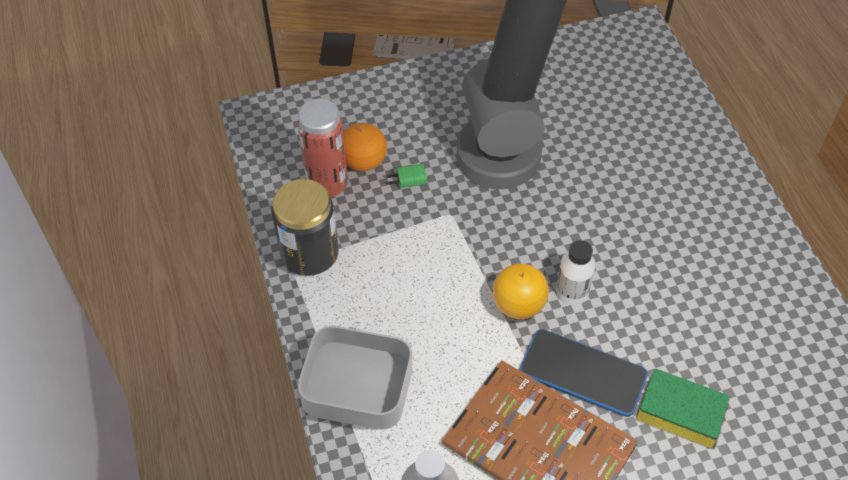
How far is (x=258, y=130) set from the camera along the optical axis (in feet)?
5.176

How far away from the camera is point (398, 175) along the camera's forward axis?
1.506m

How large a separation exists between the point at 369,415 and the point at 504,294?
0.235 metres

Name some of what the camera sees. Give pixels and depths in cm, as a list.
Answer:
- phone (584, 372): 132.6 cm

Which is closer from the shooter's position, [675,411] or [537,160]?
[675,411]

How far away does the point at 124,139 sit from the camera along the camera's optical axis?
266.0 centimetres

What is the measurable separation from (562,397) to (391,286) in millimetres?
278

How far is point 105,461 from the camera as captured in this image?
179.1 centimetres

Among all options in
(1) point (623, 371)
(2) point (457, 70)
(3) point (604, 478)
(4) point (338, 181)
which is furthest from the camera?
(2) point (457, 70)

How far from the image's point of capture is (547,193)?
1.505 meters

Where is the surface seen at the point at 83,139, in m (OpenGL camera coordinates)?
(-0.870, 0.257, -2.661)

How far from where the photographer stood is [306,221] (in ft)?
4.349

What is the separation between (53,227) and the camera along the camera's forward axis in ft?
8.196

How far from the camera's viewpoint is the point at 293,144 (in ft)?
5.122

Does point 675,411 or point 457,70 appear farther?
point 457,70

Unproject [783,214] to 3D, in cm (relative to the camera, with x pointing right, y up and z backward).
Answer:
(51.2, 3.6, -148.2)

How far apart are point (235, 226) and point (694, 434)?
148.6 centimetres

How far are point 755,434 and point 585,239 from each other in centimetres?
34.8
